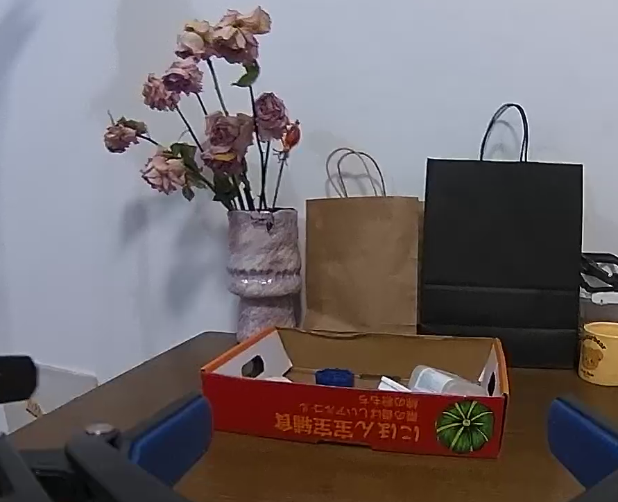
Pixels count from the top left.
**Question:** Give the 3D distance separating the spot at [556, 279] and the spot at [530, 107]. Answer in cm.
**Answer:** about 32.1 cm

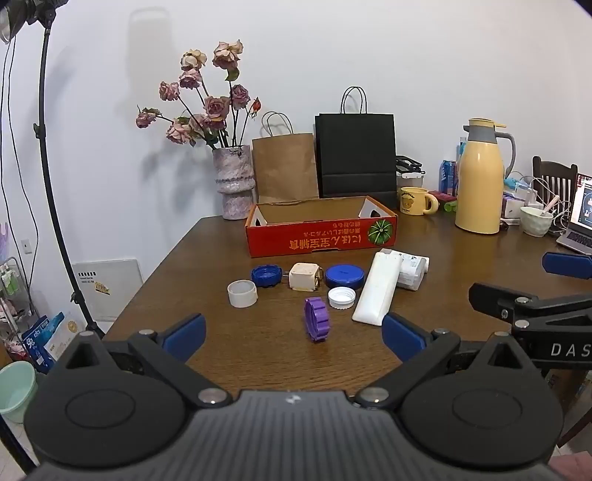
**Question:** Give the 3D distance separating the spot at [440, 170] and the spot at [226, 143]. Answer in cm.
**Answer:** about 82.5 cm

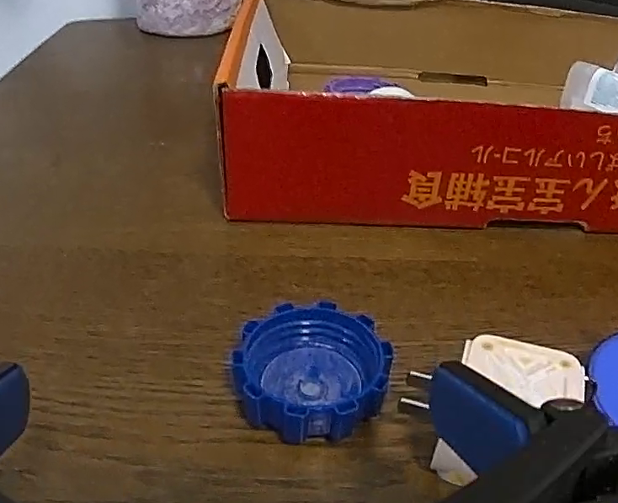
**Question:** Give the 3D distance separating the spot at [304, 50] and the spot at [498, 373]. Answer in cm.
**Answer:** about 36.3 cm

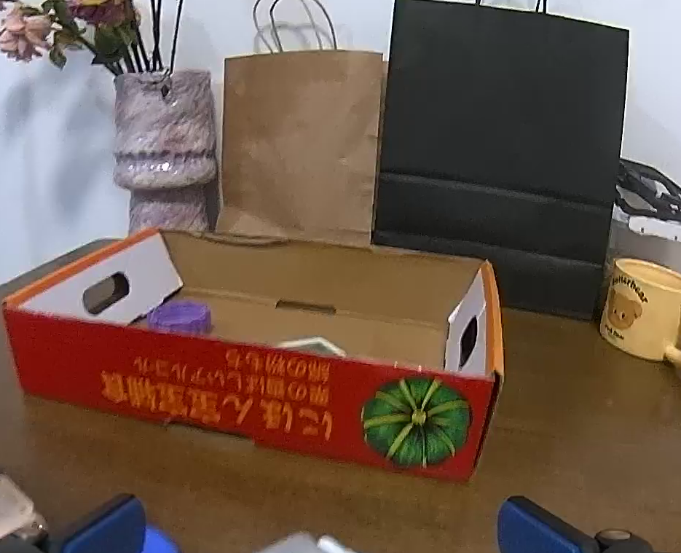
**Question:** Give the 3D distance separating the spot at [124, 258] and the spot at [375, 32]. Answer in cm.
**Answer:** about 41.7 cm

